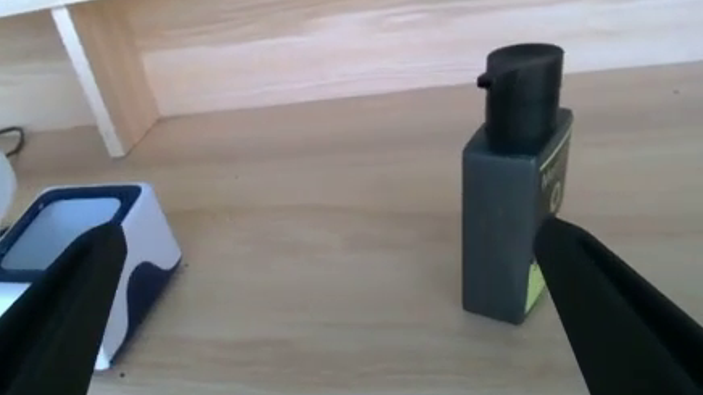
Compute the real length of the bottle.
5.2 inches.

From the bottle, how far is the scanner?
7.7 inches.

which of the bottle and the scanner does the camera see from farther away
The bottle.

